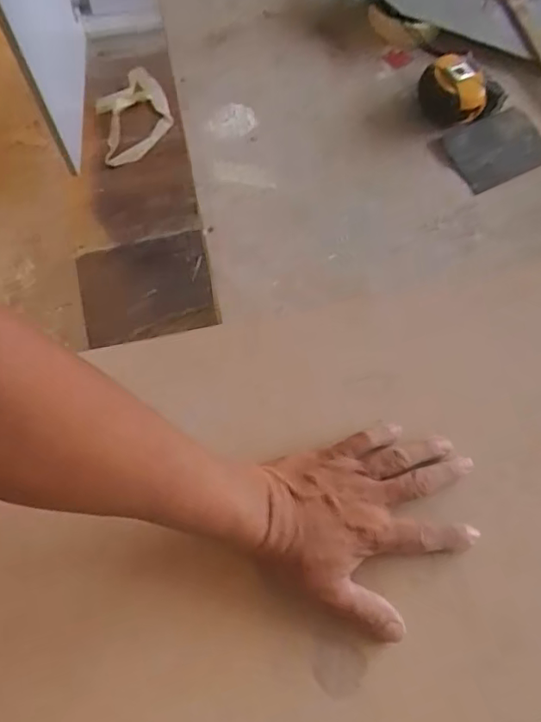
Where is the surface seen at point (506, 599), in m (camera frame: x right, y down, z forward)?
(0.185, 0.186, 0.438)

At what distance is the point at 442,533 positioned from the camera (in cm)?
42.8

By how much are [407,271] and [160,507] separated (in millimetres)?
345

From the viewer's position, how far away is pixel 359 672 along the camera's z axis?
1.372ft

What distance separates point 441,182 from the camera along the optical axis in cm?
58.6

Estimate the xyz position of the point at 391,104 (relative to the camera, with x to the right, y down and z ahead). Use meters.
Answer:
(0.135, -0.286, 0.626)

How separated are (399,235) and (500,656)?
1.254 feet

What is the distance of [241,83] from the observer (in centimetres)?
64.4

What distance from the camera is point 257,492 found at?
40.5 cm

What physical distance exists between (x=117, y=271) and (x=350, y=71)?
955 millimetres

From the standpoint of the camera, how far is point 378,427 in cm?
47.4

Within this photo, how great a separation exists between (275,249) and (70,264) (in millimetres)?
1062

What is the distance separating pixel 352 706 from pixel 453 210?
17.96 inches

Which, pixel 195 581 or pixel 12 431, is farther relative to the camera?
pixel 195 581

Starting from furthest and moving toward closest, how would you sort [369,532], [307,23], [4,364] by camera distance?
[307,23]
[369,532]
[4,364]

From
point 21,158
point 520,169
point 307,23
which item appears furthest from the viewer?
point 21,158

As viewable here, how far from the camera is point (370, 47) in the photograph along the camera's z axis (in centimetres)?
65.0

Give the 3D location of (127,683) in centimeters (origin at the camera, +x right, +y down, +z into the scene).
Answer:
(-10.6, 24.0, 42.1)

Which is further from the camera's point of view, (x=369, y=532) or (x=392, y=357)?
(x=392, y=357)

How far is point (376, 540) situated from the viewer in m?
0.415

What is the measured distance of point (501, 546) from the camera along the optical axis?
0.451 metres

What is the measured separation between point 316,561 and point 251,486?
0.234ft

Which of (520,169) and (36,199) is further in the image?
(36,199)
